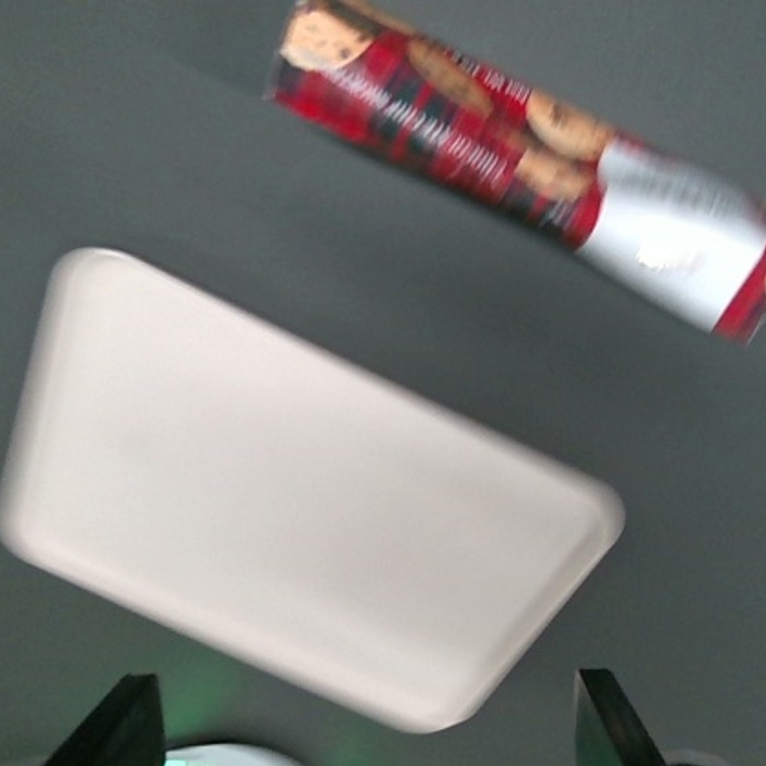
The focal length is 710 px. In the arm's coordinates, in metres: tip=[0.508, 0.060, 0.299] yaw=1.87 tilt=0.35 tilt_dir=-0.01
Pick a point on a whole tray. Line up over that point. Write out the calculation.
Whole tray: pixel (301, 486)
Where the gripper would land: (444, 304)
Gap right in the image ≈ -0.096 m
Gap up in the image ≈ -0.131 m
Image right, in the arm's axes = (cos(yaw), sin(yaw)) = (cos(1.87), sin(1.87)) = (-0.295, 0.956)
Image up, in the arm's axes = (-sin(yaw), cos(yaw)) = (-0.956, -0.295)
Move = gap right · image right + gap up · image up = -0.096 · (-0.295, 0.956) + (-0.131) · (-0.956, -0.295) = (0.154, -0.053) m
New position = tip + move = (0.508, 0.060) + (0.154, -0.053) = (0.662, 0.007) m
Length of the move = √(0.154² + (-0.053)²) = 0.163 m
Lined up before the move (within 0.02 m)? 0.163 ≥ 0.02, so no
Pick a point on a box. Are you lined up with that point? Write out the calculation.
Box: pixel (518, 157)
Where the gripper would land: (444, 304)
Gap right in the image ≈ 0.037 m
Gap up in the image ≈ 0.086 m
Image right, in the arm's axes = (cos(yaw), sin(yaw)) = (cos(1.87), sin(1.87)) = (-0.295, 0.956)
Image up, in the arm's axes = (-sin(yaw), cos(yaw)) = (-0.956, -0.295)
Move = gap right · image right + gap up · image up = 0.037 · (-0.295, 0.956) + 0.086 · (-0.956, -0.295) = (-0.093, 0.010) m
New position = tip + move = (0.508, 0.060) + (-0.093, 0.010) = (0.415, 0.070) m
Length of the move = √((-0.093)² + 0.010²) = 0.094 m
Lined up (within 0.02 m)? 0.094 ≥ 0.02, so no
